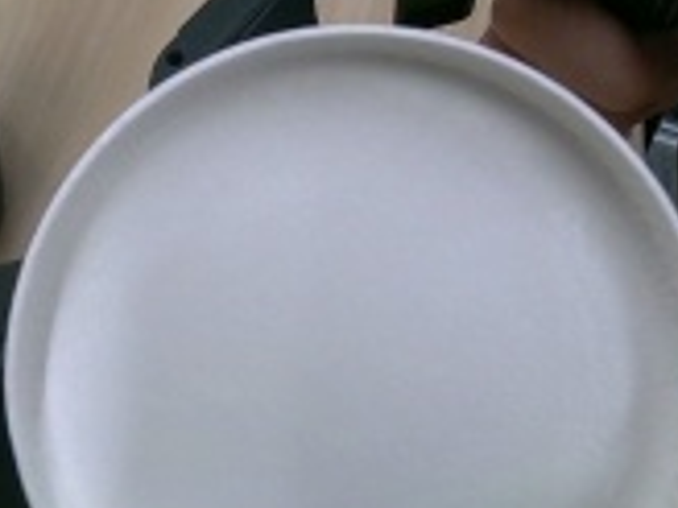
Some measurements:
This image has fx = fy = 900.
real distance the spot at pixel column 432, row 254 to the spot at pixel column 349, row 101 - 0.6 inches
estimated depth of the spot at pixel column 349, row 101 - 3.0 inches
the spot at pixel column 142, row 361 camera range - 3.0 inches
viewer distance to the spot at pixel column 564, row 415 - 3.1 inches
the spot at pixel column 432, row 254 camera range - 3.1 inches
